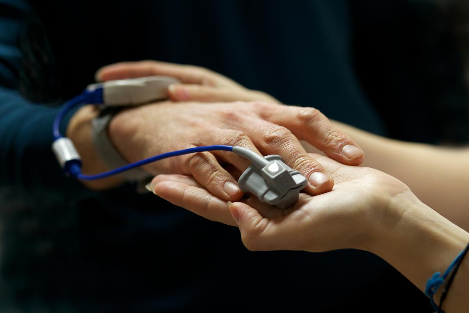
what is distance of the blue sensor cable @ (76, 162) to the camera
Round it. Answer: Close to 0.44 meters.
